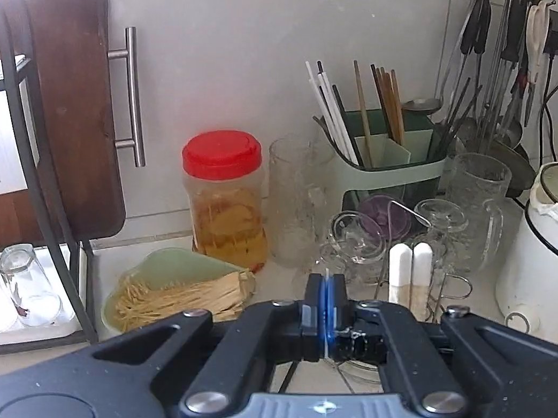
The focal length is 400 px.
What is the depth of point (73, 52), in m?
0.34
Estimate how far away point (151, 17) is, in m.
0.39
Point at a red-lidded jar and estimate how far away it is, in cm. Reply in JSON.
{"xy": [221, 162], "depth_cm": 41.4}
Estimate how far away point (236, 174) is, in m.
0.42
